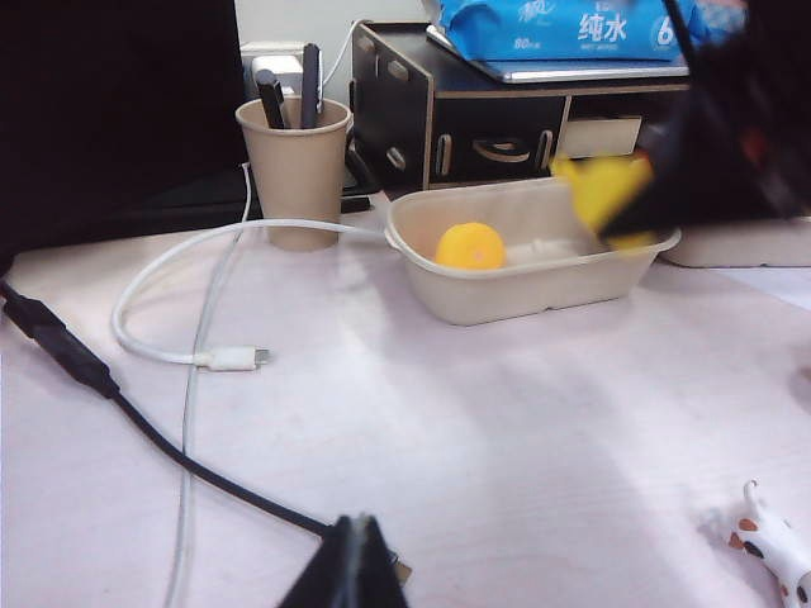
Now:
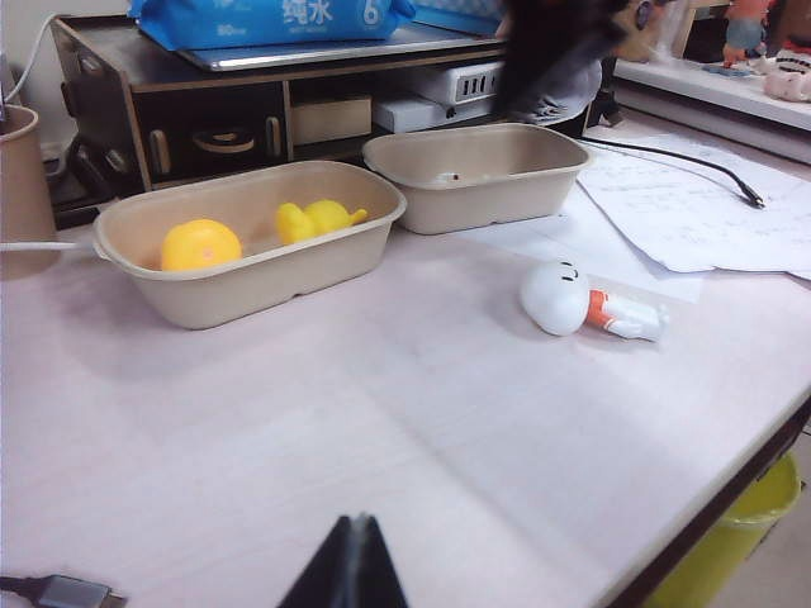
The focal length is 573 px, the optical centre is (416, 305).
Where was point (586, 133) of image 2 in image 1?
out of view
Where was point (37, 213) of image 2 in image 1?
[331, 197]
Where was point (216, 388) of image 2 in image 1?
[476, 386]
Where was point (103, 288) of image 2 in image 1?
[374, 272]
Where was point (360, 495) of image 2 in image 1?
[626, 533]
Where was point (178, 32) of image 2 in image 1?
[478, 42]
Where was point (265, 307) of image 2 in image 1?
[520, 315]
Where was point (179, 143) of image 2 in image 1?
[459, 148]
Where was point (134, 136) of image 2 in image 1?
[427, 137]
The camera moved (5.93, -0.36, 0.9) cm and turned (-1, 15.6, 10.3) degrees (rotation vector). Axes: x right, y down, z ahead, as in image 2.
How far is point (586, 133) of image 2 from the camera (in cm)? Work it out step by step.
In image 1: out of view, so can't triangulate
Depth by eye ≈ 67.2 cm
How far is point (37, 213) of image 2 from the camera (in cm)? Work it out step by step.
In image 1: (331, 197)
Lens distortion: small
Without the rotation = (331, 197) rotated by (1, -15.6, -10.3) degrees = (139, 210)
Shift in x = 139 − 37 = 102 px
Pixels from centre = 139 − 416 = -277 px
Depth = (focal length × move right − pixels from centre × move ahead) ÷ shift = (573 × 5.93 − (-277) × 0.9) ÷ 102 = (3397.89 − (-249.3)) ÷ 102 = 3647.19 ÷ 102 = 35.8 cm
